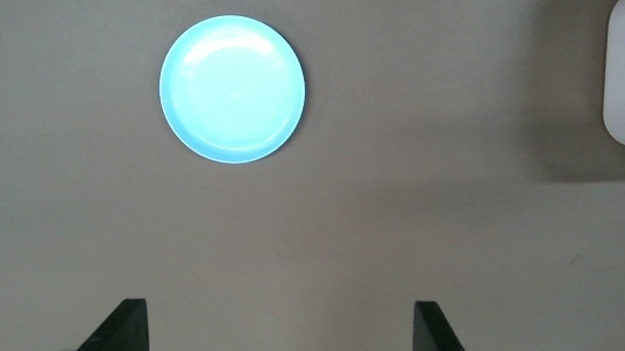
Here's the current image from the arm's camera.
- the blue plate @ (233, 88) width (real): 187 mm
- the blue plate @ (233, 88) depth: 581 mm
